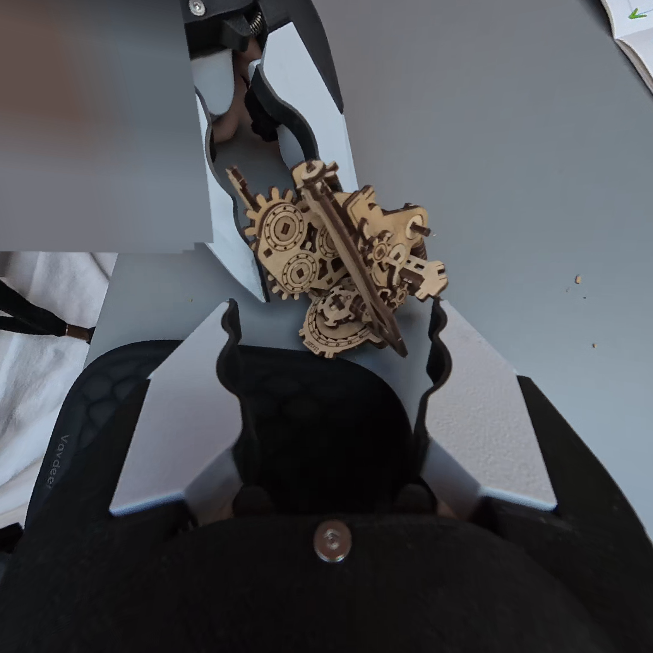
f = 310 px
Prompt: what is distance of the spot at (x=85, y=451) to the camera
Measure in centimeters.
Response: 7.1 cm

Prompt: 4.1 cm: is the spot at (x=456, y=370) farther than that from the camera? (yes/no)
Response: yes

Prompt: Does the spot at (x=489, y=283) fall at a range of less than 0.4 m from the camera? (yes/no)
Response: yes

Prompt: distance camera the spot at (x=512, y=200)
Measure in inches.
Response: 6.8 in

